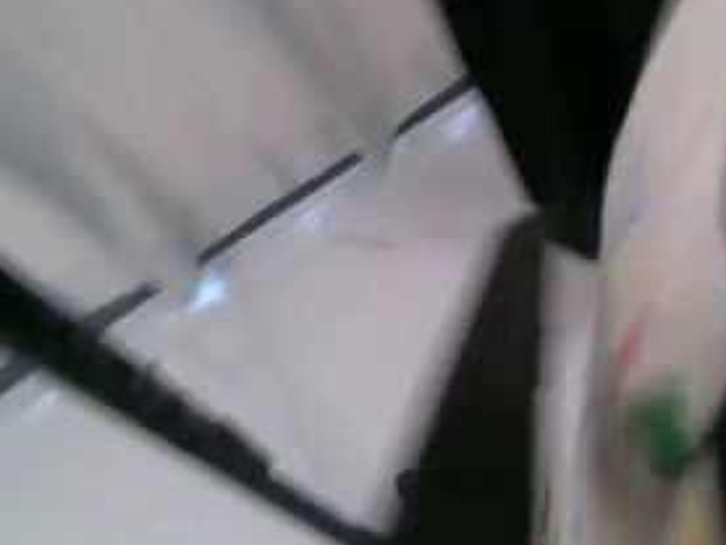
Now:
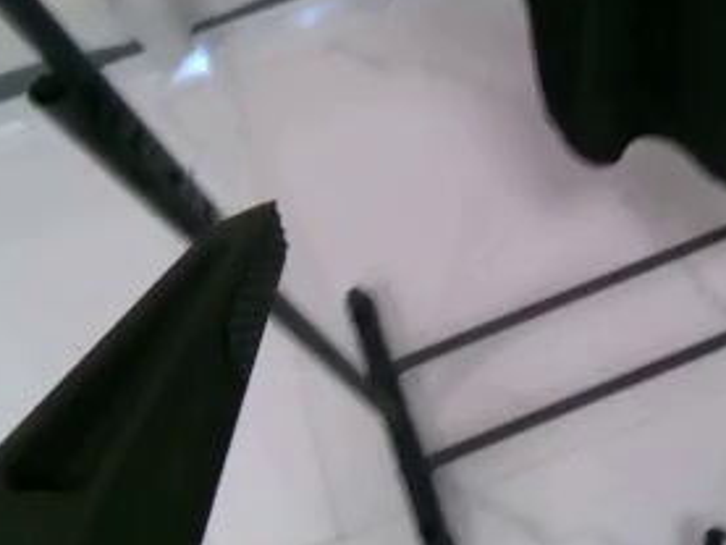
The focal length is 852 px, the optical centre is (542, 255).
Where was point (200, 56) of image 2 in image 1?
[212, 283]
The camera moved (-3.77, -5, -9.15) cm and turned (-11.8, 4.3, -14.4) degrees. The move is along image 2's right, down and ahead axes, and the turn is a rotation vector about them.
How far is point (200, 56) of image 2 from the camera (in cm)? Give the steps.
In image 1: (212, 283)
Lens distortion: small
Corrected for the turn = (212, 283) rotated by (11.8, -4.3, 14.4) degrees = (153, 9)
Disparity in x = 153 - 200 = -47 px
Pixels from centre = 153 - 542 = -389 px
Depth = (focal length * move right - pixels from centre * move ahead) / disparity = (852 * (-3.77) - (-389) * (-9.15)) / (-47) = (-3212.04 - 3559.35) / (-47) = -6771.39 / (-47) = 144.1 cm
